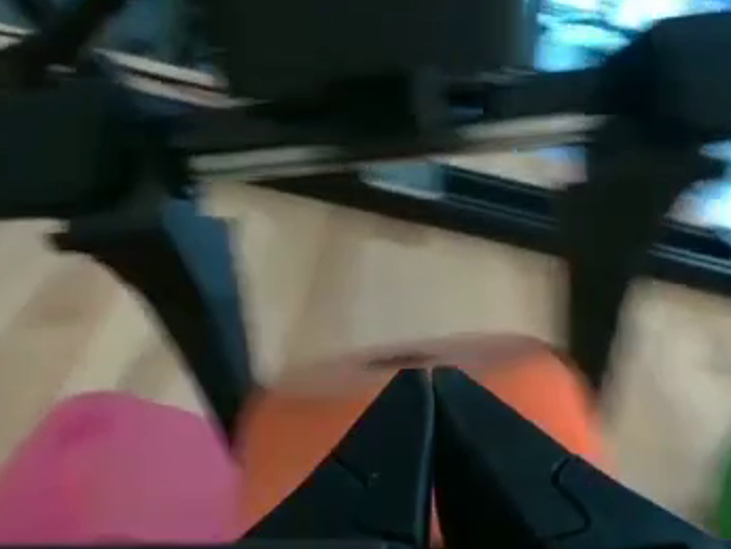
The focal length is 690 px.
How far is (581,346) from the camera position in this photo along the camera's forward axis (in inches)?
6.65

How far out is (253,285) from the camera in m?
0.412

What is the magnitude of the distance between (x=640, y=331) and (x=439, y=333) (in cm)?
14.8

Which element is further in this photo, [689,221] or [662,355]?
[689,221]

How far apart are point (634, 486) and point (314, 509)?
0.324 metres

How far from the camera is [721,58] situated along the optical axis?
137 mm

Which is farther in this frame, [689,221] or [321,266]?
[689,221]

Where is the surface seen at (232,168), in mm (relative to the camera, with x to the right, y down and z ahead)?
(-32, -26, 168)

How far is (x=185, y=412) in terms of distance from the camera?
0.320 metres

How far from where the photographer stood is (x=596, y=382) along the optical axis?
167mm

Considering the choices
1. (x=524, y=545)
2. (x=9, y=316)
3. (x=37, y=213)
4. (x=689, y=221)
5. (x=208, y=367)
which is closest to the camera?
(x=524, y=545)

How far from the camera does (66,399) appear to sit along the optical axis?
31.3 cm

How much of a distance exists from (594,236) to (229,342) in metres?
0.090

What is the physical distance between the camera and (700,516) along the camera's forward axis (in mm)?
335

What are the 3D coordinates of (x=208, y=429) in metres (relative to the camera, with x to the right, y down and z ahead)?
(-0.071, 0.071, 0.315)

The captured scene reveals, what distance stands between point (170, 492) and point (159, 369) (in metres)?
0.070

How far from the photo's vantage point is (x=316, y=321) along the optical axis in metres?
0.398
